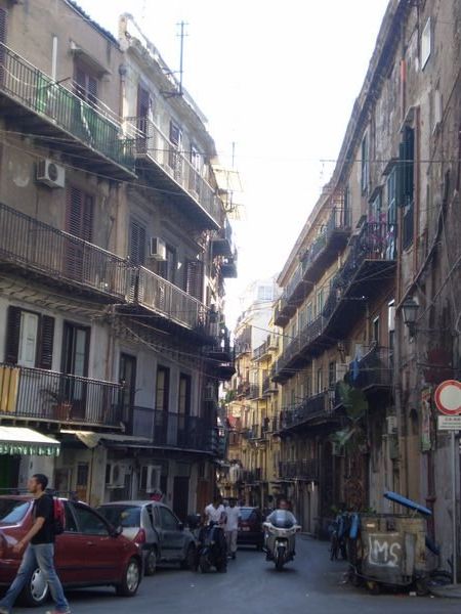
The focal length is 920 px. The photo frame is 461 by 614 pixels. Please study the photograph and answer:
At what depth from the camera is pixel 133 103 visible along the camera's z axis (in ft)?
93.2

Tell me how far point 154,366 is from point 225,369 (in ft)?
32.4

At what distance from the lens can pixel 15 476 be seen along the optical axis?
70.8 feet

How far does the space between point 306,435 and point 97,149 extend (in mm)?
27653

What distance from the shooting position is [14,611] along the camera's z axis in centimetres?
1141

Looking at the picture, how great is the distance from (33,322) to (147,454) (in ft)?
26.4

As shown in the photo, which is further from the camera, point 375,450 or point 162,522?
point 375,450

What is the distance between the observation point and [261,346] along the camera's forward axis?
76.1 meters

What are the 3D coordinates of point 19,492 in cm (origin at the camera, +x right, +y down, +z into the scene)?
(-329, 291, 1437)

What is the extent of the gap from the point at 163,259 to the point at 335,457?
15.2m

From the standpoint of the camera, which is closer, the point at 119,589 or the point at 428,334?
the point at 119,589

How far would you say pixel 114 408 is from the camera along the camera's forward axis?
82.3 feet

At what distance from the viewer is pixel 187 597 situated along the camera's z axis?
14258 millimetres

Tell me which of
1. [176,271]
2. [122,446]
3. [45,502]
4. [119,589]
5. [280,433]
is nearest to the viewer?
[45,502]

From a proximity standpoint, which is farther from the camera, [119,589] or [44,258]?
[44,258]

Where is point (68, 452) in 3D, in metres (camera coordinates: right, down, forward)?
(-4.29, 3.86, 24.25)

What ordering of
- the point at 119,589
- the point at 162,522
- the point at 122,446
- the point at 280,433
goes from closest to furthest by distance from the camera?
the point at 119,589, the point at 162,522, the point at 122,446, the point at 280,433

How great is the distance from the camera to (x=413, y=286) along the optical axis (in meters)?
22.0

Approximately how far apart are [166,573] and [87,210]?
10.6 metres

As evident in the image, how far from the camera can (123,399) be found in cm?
2633

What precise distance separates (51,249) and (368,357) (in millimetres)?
10096

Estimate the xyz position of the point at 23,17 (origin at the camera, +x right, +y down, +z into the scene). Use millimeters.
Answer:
(-5198, -7251, 23000)

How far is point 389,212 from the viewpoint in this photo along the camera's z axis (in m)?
26.0
